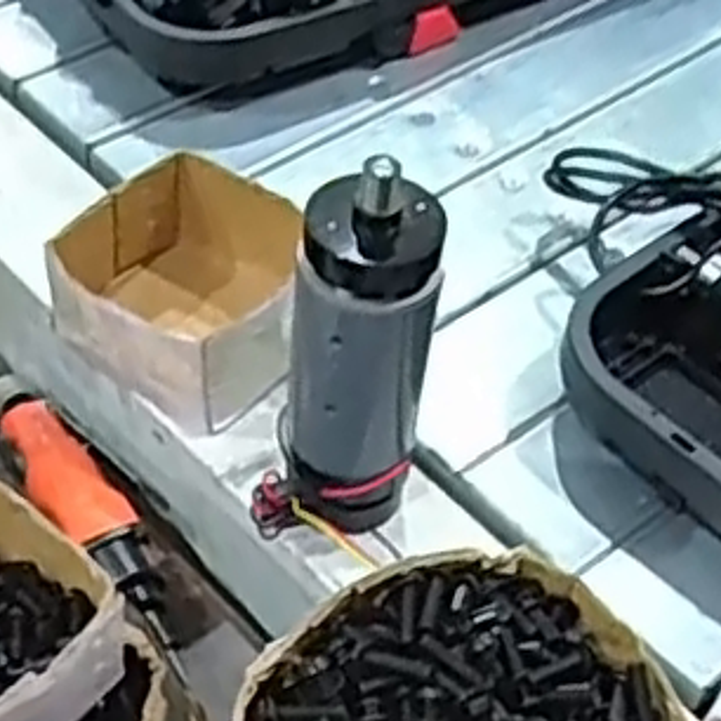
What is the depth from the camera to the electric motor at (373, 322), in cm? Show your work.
Edges: (387, 155), (340, 529)
Physical size parallel to the image plane ≈ 20.2 cm
Apparent size = √((387 − 340)² + (529 − 155)²) = 377 px
Focal length ≈ 1320 px
Distance from the camera = focal length × physical size ÷ apparent size = 1320 × 20.2 ÷ 377 = 70.7 cm
